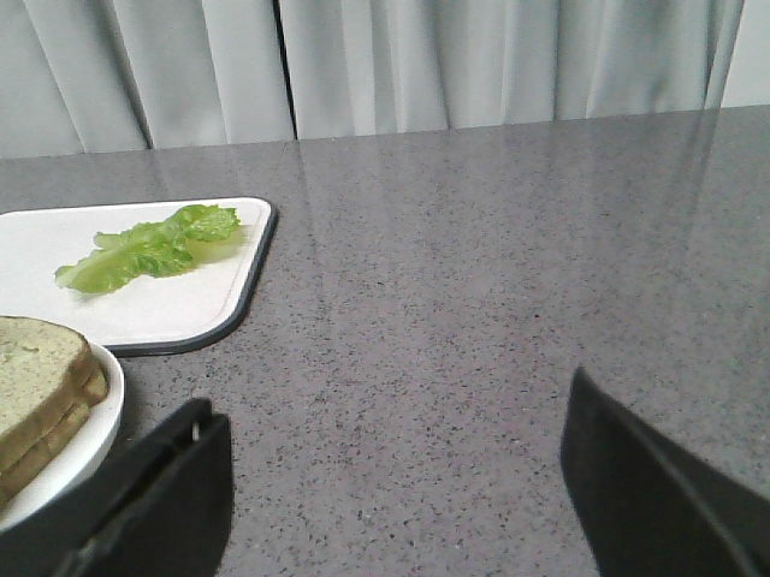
Q: Horizontal and vertical move so the jaws point at the plate near (84, 453)? Report lengths in cm. Digits only. Count right and down as positive.
A: (-17.5, +14.6)
Q: How far is the plate near (84, 453) beyond where the jaws currently end, along the gripper axis? Report lengths in cm. Digits only.
A: 18.7
